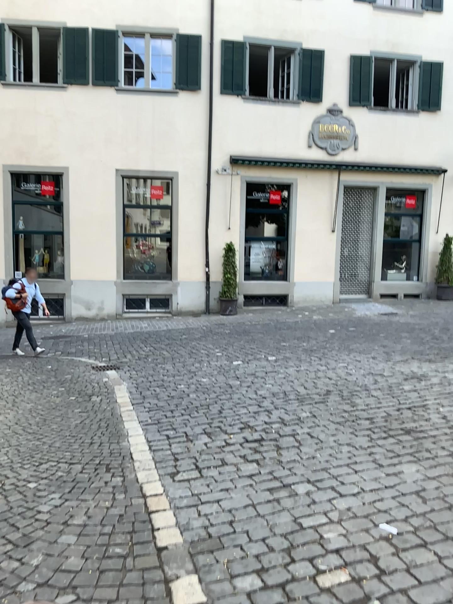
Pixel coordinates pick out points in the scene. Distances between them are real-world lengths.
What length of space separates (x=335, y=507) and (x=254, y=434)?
1.39 meters

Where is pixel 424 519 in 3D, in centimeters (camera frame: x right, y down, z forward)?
(105, 117, 269)

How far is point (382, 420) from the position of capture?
4.42 m

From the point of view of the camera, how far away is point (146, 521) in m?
2.78

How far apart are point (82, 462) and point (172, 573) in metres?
1.61

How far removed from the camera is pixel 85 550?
8.20 ft

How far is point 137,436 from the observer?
426 centimetres

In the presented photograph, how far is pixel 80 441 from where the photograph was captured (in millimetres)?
4145

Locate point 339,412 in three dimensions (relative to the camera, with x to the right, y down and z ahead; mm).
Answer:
(1043, 1047, 4672)

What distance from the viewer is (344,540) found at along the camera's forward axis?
2.53m

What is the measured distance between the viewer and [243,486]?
126 inches

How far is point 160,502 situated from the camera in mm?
3014

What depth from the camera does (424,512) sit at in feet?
9.05

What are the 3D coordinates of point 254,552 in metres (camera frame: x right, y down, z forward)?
(0.13, 1.23, 2.45)

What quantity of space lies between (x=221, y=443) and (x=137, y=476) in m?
0.83
